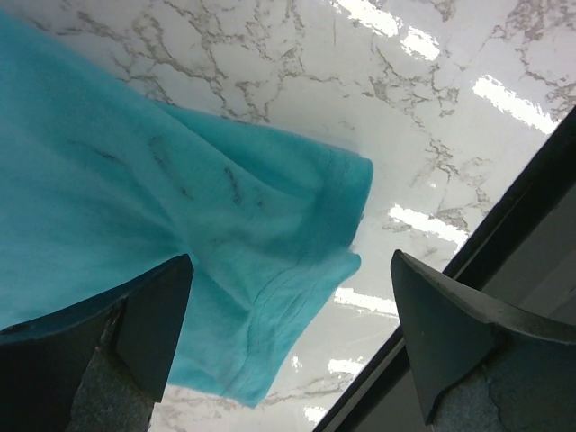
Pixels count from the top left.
Input: How far should you strafe to line up with the teal cloth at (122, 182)? (in millimetres)
Output: 62 mm to the left
Input: How much reach is still needed along the approach axis to get level with the teal cloth? (in millimetres)
Output: 13 mm
